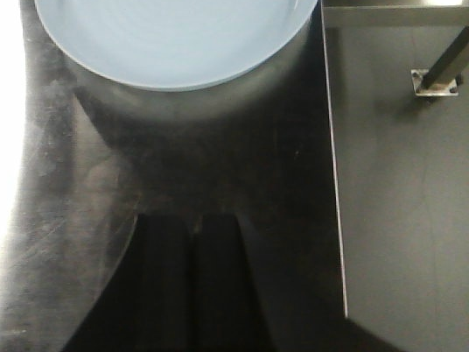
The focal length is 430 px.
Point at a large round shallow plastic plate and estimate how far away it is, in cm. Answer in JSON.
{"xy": [160, 10], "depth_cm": 29.0}
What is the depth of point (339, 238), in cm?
22.5
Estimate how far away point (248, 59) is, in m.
0.257
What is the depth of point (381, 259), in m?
0.903
